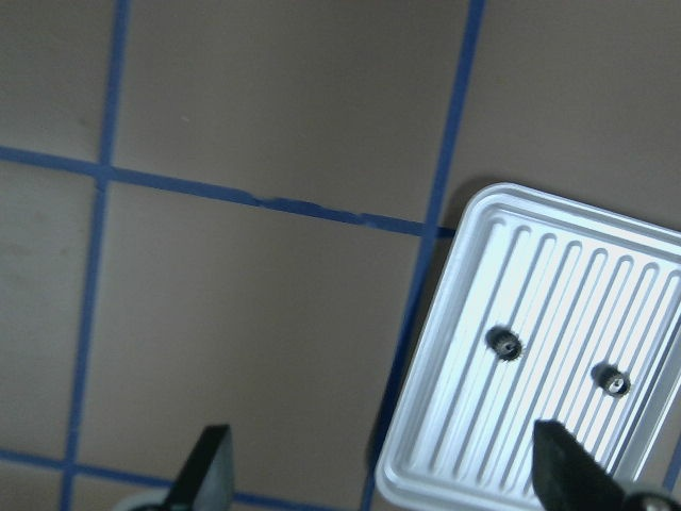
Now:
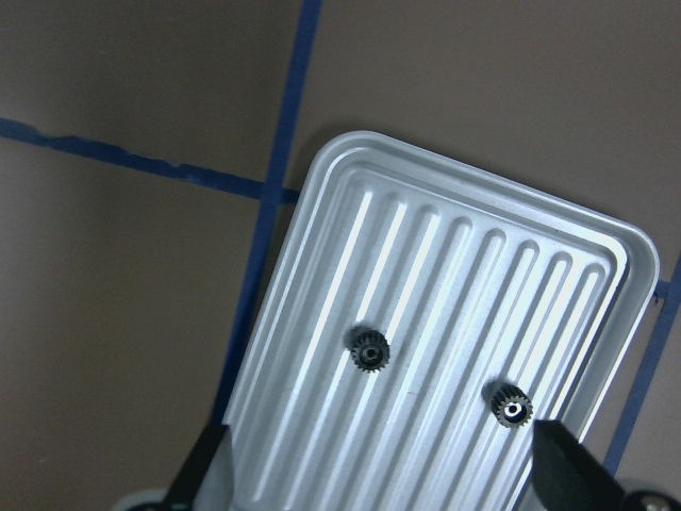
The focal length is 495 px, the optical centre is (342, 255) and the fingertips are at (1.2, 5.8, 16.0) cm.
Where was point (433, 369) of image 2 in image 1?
[553, 357]
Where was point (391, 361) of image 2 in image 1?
[521, 352]
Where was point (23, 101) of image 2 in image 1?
[243, 175]
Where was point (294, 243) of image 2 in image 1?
[449, 269]
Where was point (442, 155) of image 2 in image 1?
[562, 197]
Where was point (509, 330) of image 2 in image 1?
[610, 325]
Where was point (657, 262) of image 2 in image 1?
out of view
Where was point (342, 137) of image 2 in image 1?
[486, 188]
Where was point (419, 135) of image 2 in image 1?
[543, 181]
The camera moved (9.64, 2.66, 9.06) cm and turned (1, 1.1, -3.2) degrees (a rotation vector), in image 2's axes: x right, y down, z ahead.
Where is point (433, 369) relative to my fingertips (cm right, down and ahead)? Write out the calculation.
Match in image 1: (553, 357)
Lens distortion: small
Corrected for the turn = (553, 357) rotated by (-1, -1.1, 3.2) degrees = (536, 377)
Shift in x = 536 - 433 = 103 px
Pixels from centre = 536 - 342 = 194 px
Depth = (focal length * move right - pixels from centre * move ahead) / shift = (495 * 9.64 - 194 * 9.06) / 103 = (4771.8 - 1757.64) / 103 = 3014.16 / 103 = 29.3 cm
Right of the camera = (x - centre x) * depth / focal length = (433 - 342) * 29.3 / 495 = 5.4 cm
Down from the camera = (y - centre y) * depth / focal length = (369 - 255) * 29.3 / 495 = 6.7 cm
From the fingertips = (right, down, depth) - fingertips = (5.4, 6.7, 29.3) - (1.2, 5.8, 16.0) = (4.2, 0.9, 13.3) cm
Between the fingers? no
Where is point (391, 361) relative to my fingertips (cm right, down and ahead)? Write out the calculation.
Match in image 1: (521, 352)
Lens distortion: small
Corrected for the turn = (521, 352) rotated by (-1, -1.1, 3.2) degrees = (505, 370)
Shift in x = 505 - 391 = 114 px
Pixels from centre = 505 - 342 = 163 px
Depth = (focal length * move right - pixels from centre * move ahead) / shift = (495 * 9.64 - 163 * 9.06) / 114 = (4771.8 - 1476.78) / 114 = 3295.02 / 114 = 28.9 cm
Right of the camera = (x - centre x) * depth / focal length = (391 - 342) * 28.9 / 495 = 2.9 cm
Down from the camera = (y - centre y) * depth / focal length = (361 - 255) * 28.9 / 495 = 6.2 cm
From the fingertips = (right, down, depth) - fingertips = (2.9, 6.2, 28.9) - (1.2, 5.8, 16.0) = (1.7, 0.4, 12.9) cm
Between the fingers? no
